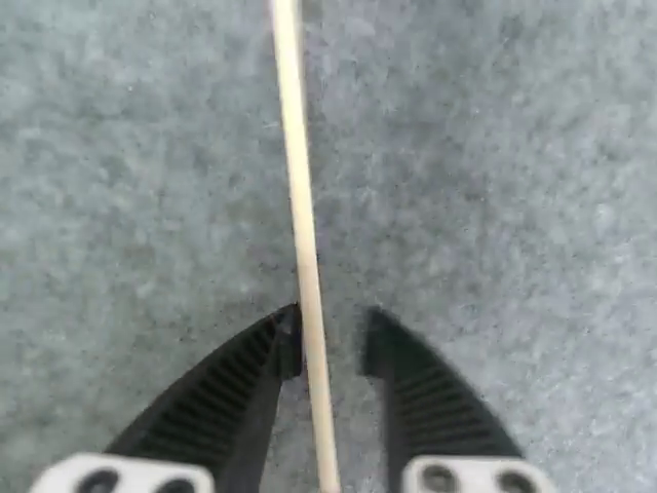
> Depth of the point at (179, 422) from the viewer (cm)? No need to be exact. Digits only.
9
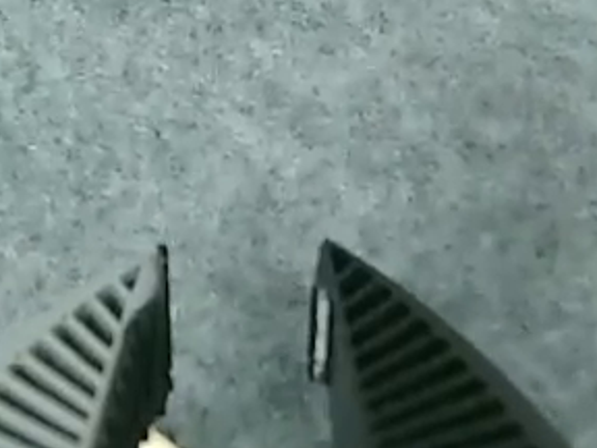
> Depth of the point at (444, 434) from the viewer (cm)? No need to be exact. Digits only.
10
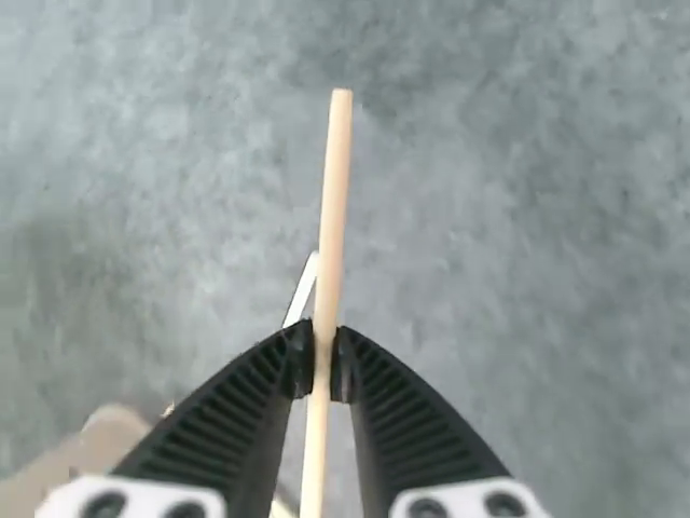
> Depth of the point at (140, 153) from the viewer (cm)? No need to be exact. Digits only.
22
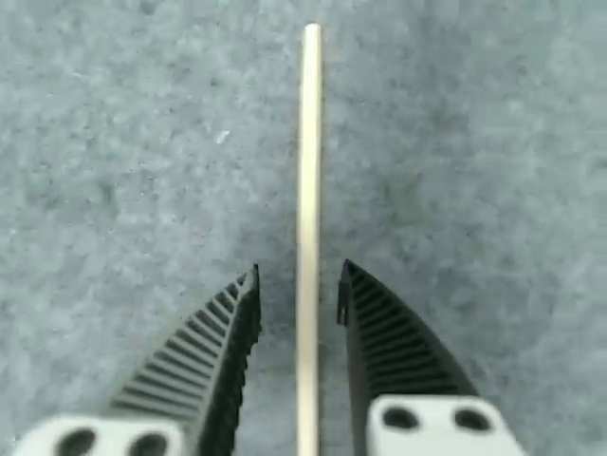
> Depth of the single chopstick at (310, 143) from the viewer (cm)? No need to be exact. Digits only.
14
